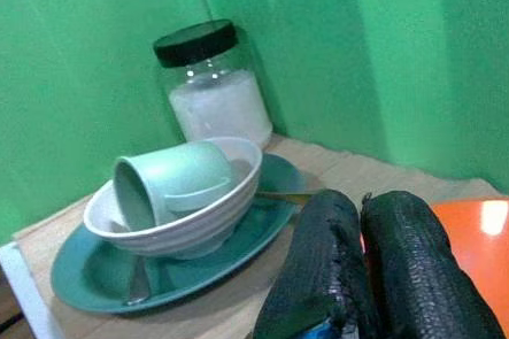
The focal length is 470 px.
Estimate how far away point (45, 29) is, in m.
0.51
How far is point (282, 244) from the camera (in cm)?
38.4
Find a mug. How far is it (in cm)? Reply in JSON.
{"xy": [163, 185], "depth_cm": 34.8}
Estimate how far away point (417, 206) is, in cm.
8.6
